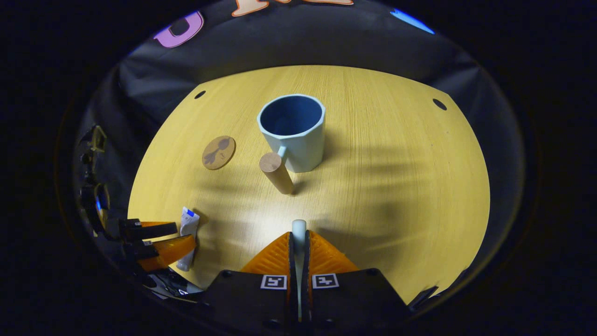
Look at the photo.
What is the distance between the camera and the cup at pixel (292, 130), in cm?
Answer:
Around 22.1 cm.
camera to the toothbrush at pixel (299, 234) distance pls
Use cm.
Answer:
13.1 cm.
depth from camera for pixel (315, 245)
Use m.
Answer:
About 0.113 m from the camera.
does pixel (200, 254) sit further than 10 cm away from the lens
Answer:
Yes
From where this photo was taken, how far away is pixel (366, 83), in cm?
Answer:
Roughly 30.3 cm from the viewpoint.
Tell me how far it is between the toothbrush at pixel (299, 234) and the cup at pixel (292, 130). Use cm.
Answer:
About 16.4 cm apart.
